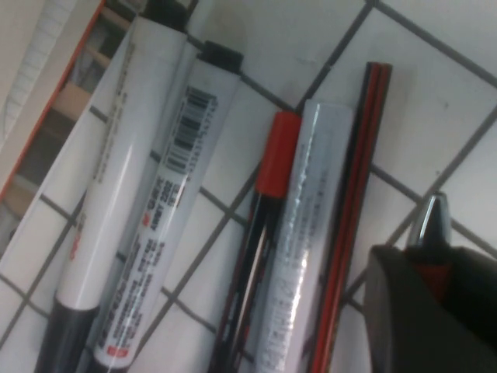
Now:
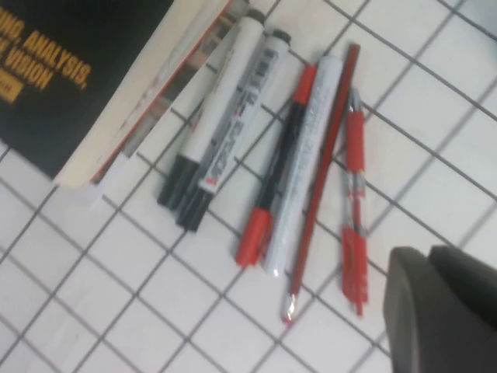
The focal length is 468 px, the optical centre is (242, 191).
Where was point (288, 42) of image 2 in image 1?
[236, 68]
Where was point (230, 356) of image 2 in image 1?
out of view
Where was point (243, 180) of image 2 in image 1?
[181, 328]
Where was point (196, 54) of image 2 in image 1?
[67, 91]
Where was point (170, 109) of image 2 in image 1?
[39, 198]
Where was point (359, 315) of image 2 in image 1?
out of view
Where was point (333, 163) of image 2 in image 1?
[346, 307]
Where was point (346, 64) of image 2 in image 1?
[365, 109]
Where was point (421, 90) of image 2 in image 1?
out of view
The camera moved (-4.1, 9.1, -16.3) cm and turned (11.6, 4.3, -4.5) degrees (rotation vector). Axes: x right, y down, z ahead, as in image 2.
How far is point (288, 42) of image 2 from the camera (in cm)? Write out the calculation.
Same point in image 1: (236, 68)
Lens distortion: small
Corrected for the turn = (236, 68) rotated by (-11.6, -4.3, 4.5) degrees = (207, 164)
Shift in y = 164 - 42 = 122 px
Pixels from centre = 164 - 191 = -27 px
Depth = (focal length × move down - pixels from centre × move ahead) / shift = (468 × 9.1 - (-27) × (-16.3)) / 122 = (4258.8 - 440.1) / 122 = 3818.7 / 122 = 31.3 cm
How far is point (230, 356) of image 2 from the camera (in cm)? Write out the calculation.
Same point in image 1: out of view, so can't triangulate
Depth by eye ≈ 31.8 cm
